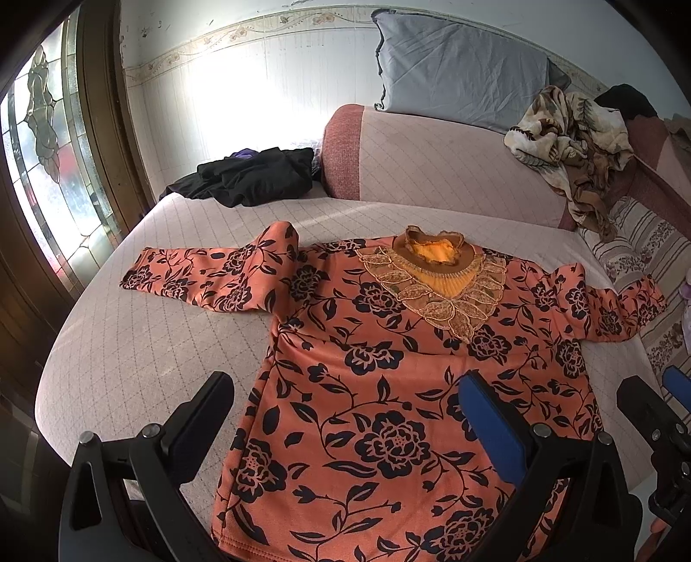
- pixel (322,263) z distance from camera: 42 centimeters
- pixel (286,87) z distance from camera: 68 centimeters
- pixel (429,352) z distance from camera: 32 centimeters
